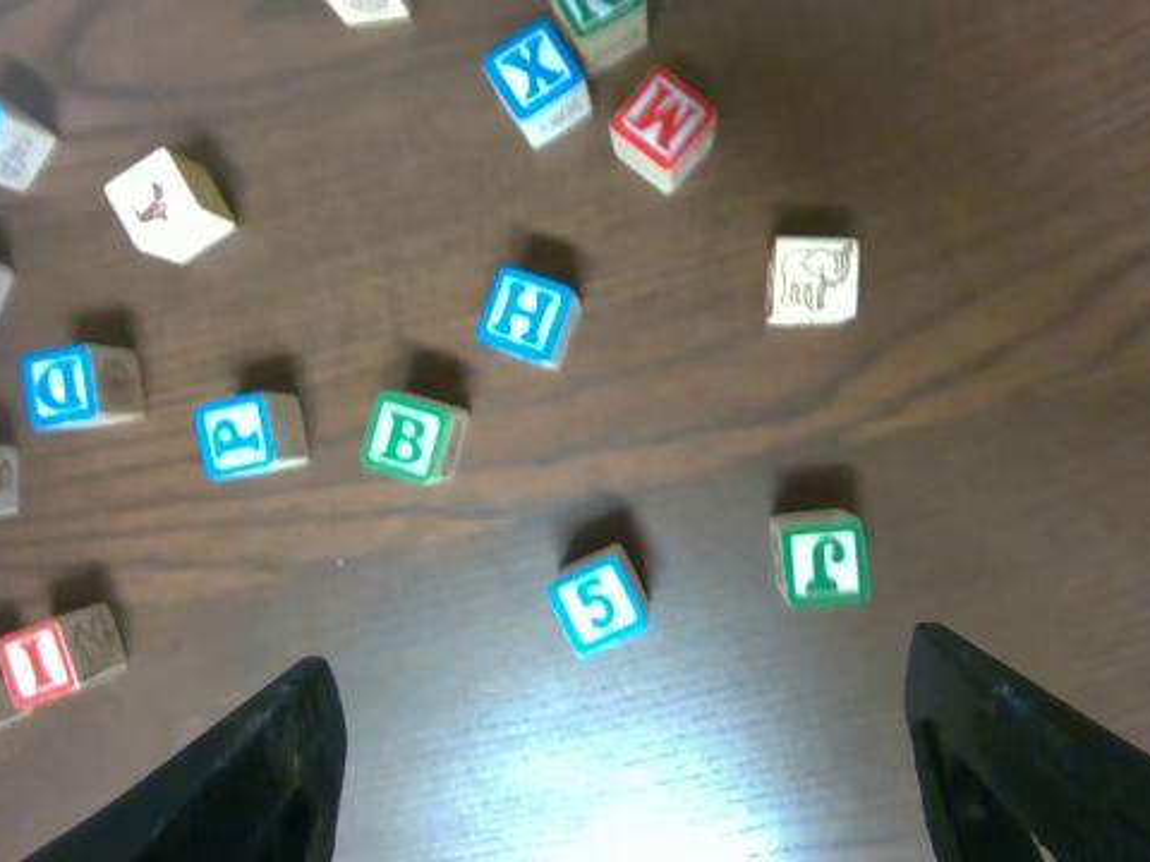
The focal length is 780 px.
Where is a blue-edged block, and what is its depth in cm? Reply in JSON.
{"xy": [530, 310], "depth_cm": 29.5}
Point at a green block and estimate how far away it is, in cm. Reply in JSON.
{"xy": [818, 537], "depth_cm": 28.6}
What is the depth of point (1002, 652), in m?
0.310
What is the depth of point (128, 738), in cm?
34.1
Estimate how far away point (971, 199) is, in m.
0.313
